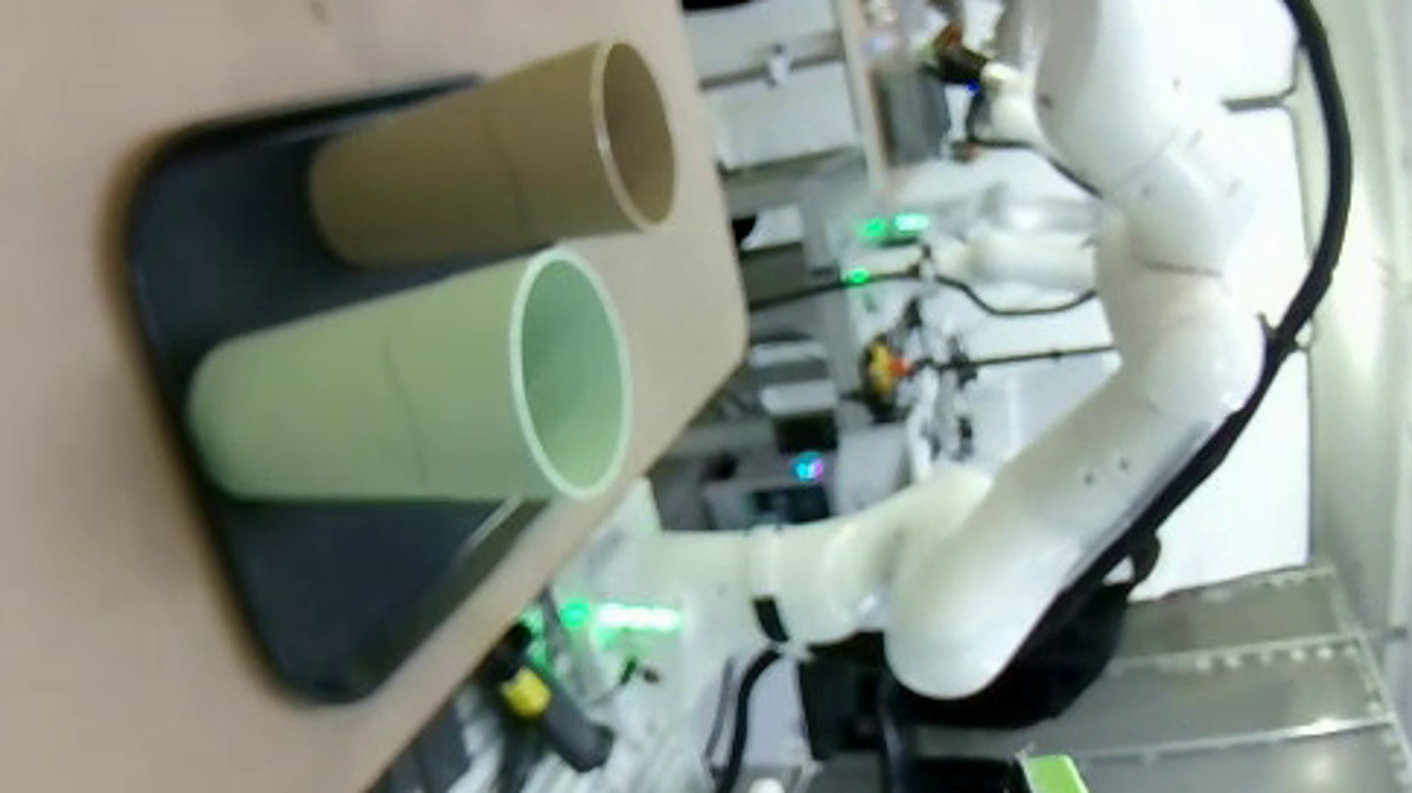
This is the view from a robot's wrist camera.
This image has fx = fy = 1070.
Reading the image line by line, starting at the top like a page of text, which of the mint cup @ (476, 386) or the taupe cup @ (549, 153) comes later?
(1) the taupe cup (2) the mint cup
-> (2) the mint cup
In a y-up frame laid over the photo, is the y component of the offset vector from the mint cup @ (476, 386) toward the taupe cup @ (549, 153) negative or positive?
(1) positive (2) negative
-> (1) positive
